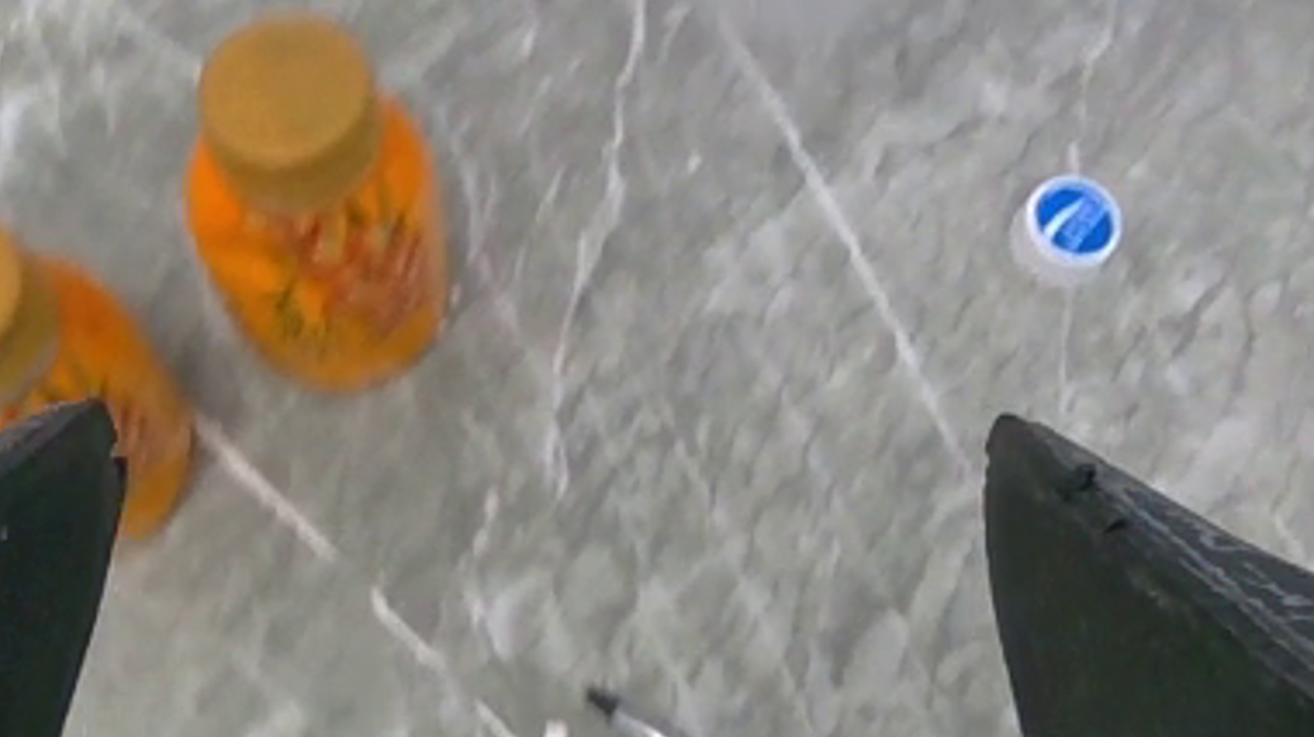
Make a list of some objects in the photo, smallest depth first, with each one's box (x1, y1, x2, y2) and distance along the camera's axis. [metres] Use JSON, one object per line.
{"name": "orange bottle", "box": [187, 17, 450, 391], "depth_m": 0.352}
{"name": "blue and white cap", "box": [1013, 176, 1124, 284], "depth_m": 0.452}

